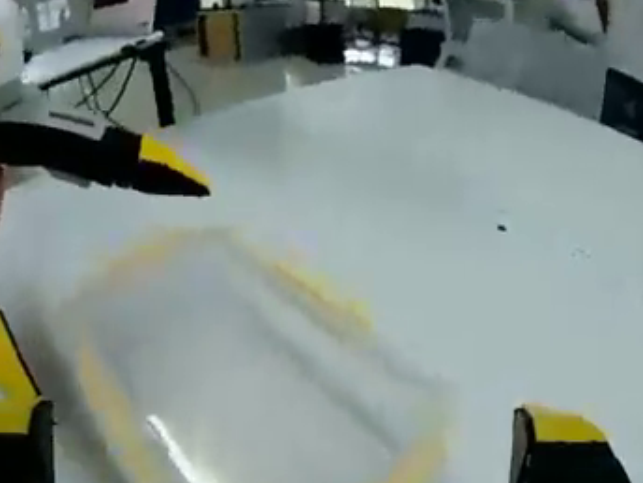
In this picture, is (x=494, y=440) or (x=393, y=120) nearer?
(x=494, y=440)

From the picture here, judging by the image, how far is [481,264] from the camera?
0.316 metres

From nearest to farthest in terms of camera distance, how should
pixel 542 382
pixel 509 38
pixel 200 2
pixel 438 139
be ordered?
pixel 542 382 < pixel 438 139 < pixel 509 38 < pixel 200 2

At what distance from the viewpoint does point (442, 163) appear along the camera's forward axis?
47.2 centimetres

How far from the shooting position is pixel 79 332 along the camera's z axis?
24.7 centimetres

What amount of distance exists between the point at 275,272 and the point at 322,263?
0.125 feet

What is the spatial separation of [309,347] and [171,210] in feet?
0.718

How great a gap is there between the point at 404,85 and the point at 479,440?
29.75 inches

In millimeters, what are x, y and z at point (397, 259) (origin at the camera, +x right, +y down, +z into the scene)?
(62, 15, 322)

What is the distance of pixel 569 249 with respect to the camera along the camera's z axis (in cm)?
33.3

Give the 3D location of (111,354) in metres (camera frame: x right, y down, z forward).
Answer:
(-0.140, 0.078, 0.233)

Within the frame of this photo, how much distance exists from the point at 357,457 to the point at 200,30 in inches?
201.99

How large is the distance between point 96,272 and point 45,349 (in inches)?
3.50

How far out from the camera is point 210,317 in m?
0.267

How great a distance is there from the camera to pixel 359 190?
0.415m

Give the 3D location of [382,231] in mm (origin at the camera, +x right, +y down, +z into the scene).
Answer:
(55, -9, 354)

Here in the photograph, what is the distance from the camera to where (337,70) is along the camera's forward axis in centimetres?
403.5

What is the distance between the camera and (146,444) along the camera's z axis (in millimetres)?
185

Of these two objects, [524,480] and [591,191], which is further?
[591,191]

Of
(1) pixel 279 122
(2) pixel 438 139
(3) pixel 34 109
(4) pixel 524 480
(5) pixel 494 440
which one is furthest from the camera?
(1) pixel 279 122

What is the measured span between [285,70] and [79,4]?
287.1 cm

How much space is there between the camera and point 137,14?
0.503 metres

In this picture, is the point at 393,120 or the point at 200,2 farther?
the point at 200,2
